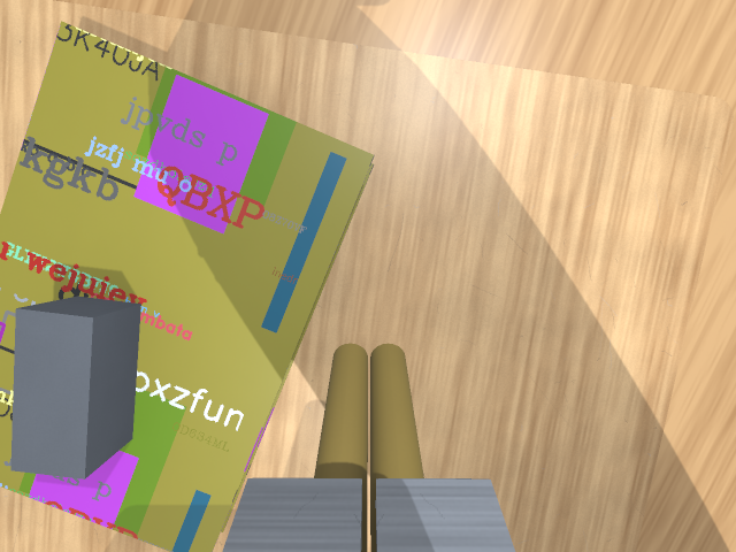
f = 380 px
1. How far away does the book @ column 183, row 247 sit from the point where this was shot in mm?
172 mm
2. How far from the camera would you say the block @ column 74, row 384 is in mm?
147 mm
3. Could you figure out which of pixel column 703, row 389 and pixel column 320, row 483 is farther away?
Pixel column 703, row 389
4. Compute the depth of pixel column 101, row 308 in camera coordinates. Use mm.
158 mm
